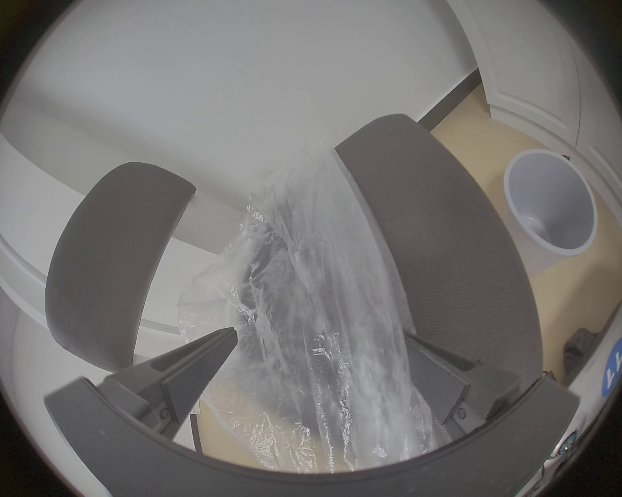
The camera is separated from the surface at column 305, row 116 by 18.2 inches.
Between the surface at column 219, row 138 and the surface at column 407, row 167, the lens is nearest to the surface at column 407, row 167.
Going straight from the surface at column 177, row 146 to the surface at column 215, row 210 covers 13.1 inches.
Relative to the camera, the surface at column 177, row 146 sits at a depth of 15.6 inches.
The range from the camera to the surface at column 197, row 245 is 14.7 inches.
